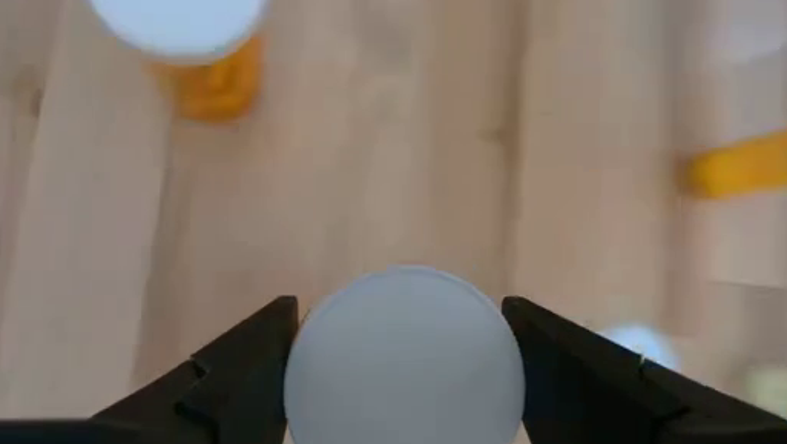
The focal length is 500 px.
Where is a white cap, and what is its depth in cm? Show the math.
Position in the image: (405, 381)
Opposite edges: (284, 384), (523, 384)
Apparent size = 523 - 284 = 239 px
Real size ≈ 4.2 cm
Distance = focal length * real size / apparent size = 500 * 4.2 / 239 = 8.8 cm
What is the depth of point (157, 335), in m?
0.173
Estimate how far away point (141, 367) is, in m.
0.171
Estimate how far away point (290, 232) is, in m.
0.184
